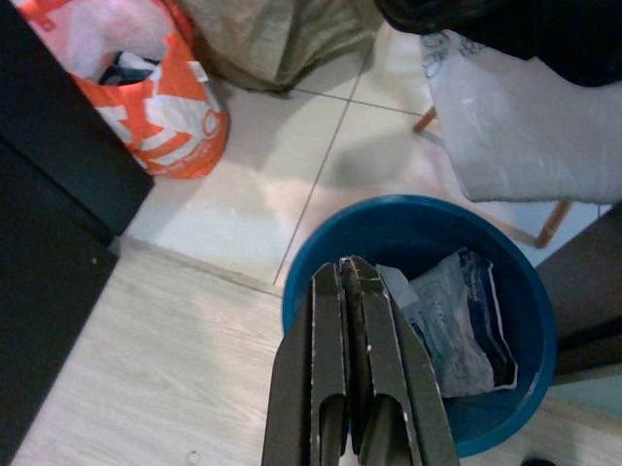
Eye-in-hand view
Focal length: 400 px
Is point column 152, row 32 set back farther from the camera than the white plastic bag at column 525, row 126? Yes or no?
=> Yes
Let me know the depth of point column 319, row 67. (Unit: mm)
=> 1006 mm
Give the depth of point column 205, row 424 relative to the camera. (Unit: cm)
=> 66.2 cm
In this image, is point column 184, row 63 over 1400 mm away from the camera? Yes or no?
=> No
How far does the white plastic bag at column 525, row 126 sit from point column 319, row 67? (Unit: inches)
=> 24.4 in
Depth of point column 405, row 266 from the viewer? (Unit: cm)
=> 61.6 cm
